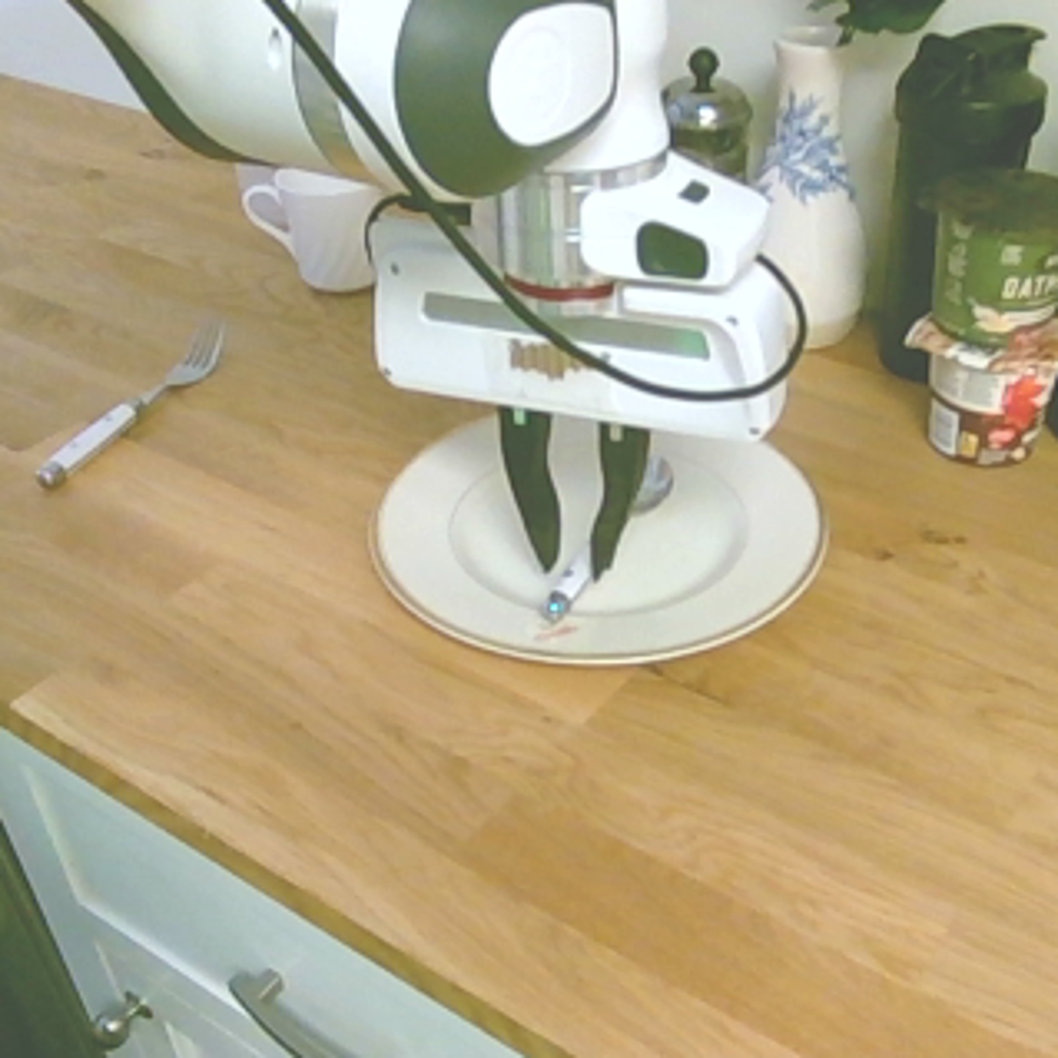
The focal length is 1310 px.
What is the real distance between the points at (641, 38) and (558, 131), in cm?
7.6
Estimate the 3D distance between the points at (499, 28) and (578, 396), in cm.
20.9
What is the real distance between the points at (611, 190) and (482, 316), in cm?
10.2
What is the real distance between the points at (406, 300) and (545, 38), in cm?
19.5
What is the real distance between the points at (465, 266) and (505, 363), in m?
0.048
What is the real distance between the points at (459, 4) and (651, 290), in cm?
16.4
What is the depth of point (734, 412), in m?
0.589
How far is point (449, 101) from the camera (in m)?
0.430
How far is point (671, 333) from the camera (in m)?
0.581
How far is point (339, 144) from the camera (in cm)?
46.0
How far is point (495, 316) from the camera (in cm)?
60.8
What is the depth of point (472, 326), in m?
0.612
